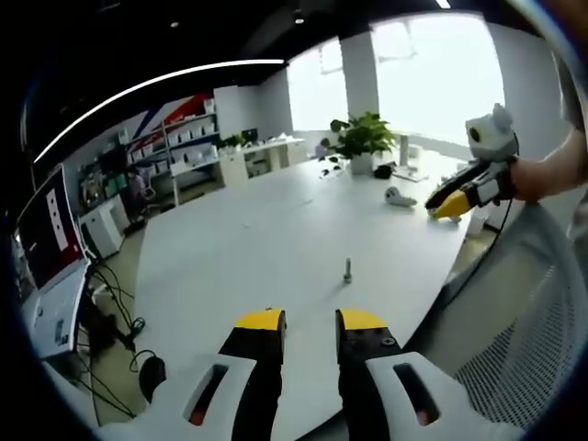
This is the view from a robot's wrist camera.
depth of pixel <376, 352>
About 6.5 centimeters.
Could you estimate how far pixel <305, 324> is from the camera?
31.8 centimeters, roughly.
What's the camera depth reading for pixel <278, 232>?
Maybe 60.4 centimeters.
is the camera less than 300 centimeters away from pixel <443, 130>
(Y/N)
Y.
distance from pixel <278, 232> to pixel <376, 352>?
They're about 55.2 centimeters apart.
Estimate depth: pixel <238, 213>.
77.0 centimeters from the camera.
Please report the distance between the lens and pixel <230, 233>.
It's about 63.1 centimeters away.
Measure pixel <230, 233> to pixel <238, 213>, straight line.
Roughly 16.0 centimeters.
